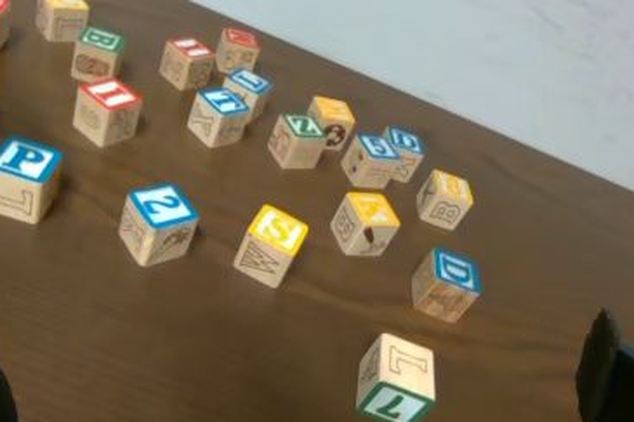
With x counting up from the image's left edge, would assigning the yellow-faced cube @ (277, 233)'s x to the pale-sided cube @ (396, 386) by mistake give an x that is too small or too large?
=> too small
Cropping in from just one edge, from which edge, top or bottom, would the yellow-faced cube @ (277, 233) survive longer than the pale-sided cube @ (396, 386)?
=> bottom
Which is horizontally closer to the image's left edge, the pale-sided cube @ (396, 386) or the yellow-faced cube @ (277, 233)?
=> the yellow-faced cube
